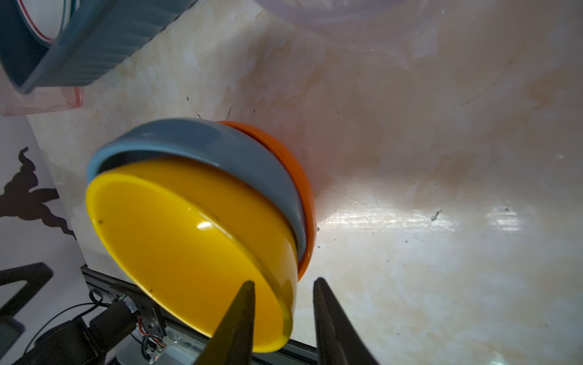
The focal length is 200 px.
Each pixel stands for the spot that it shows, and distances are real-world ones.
direct distance the point at (311, 350)–the point at (426, 186): 192mm.
direct distance the point at (93, 297)–the point at (69, 115): 506mm.
direct distance the point at (95, 196)–the point at (129, 215): 29mm.
